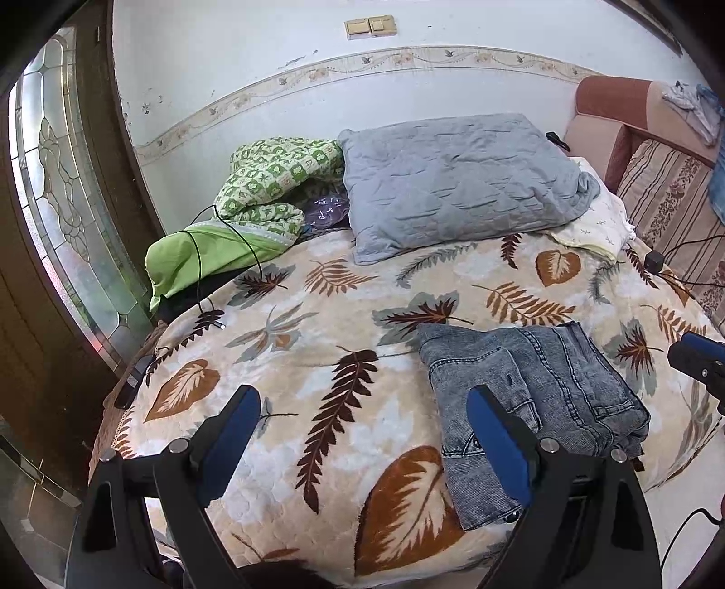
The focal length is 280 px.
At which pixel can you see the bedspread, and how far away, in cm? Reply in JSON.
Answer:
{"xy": [316, 317], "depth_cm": 47.9}

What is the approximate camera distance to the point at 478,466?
203 mm

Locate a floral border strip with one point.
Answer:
[408,59]

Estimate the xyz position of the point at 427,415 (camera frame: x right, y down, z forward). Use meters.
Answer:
(0.076, 0.118, 0.294)

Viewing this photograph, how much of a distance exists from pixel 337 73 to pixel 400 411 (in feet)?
3.388

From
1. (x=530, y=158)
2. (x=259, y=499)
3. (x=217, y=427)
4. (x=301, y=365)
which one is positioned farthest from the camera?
(x=530, y=158)

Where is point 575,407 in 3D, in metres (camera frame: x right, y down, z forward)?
(0.209, 0.094, 0.200)

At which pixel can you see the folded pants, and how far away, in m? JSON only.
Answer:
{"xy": [543, 399], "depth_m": 0.213}

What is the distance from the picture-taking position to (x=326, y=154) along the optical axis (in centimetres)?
66.1

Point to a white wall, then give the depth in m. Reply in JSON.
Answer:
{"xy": [254, 91], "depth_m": 0.724}

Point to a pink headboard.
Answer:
[607, 118]

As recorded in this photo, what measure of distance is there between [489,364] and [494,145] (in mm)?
593

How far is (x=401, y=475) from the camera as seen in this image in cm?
24.4

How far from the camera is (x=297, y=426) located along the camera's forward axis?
309 mm

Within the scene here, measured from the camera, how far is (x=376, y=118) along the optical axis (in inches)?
31.91

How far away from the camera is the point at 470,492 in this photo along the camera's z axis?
0.612ft

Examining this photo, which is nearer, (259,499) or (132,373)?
(259,499)

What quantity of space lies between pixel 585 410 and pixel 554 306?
0.232m

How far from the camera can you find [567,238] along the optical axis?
0.517 meters

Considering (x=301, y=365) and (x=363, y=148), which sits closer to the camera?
(x=301, y=365)

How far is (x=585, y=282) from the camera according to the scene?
414 millimetres

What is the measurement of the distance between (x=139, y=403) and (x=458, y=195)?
30.17 inches
